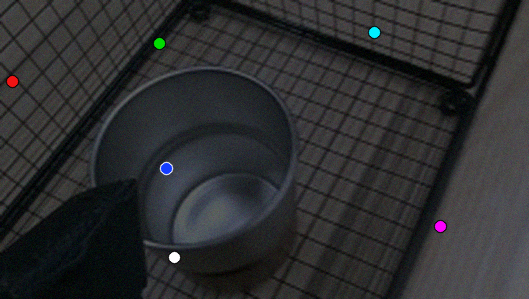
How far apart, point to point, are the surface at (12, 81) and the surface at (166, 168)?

6.3 inches.

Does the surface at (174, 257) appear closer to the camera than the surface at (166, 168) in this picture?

Yes.

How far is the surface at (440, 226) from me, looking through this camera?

9.9 inches.

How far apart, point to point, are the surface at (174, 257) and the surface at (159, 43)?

7.7 inches.

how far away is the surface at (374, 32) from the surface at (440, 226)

5.6 inches.

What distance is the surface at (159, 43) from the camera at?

13.2 inches.

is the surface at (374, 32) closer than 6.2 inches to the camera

No.

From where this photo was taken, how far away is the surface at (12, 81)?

13.2 inches.

